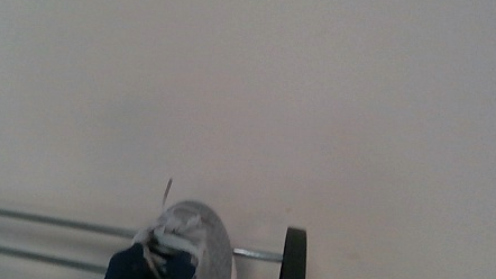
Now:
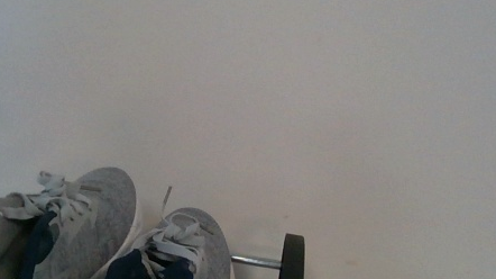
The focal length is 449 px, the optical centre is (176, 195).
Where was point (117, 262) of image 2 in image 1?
[118, 256]
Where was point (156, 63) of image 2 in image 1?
[157, 56]
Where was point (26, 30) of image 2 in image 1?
[26, 24]
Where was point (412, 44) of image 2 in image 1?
[416, 35]
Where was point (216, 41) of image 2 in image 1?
[217, 33]
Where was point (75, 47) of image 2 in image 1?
[76, 40]
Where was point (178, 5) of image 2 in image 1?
out of view
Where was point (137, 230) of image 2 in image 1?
[138, 224]
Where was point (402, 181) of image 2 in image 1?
[405, 174]
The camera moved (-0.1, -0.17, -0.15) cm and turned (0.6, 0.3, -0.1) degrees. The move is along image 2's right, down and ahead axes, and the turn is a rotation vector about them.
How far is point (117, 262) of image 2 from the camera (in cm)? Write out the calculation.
Match in image 1: (118, 256)
Lens distortion: small
Corrected for the turn = (118, 256) rotated by (-0.6, -0.3, 0.1) degrees = (115, 261)
Parallax in x = 115 - 117 = -2 px, too small to triangulate
Depth by eye: about 31.1 cm
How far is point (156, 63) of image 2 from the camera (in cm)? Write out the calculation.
Match in image 1: (157, 56)
Lens distortion: small
Corrected for the turn = (157, 56) rotated by (-0.6, -0.3, 0.1) degrees = (155, 61)
Parallax in y = 61 - 63 = -2 px, too small to triangulate
Depth by eye: about 43.6 cm
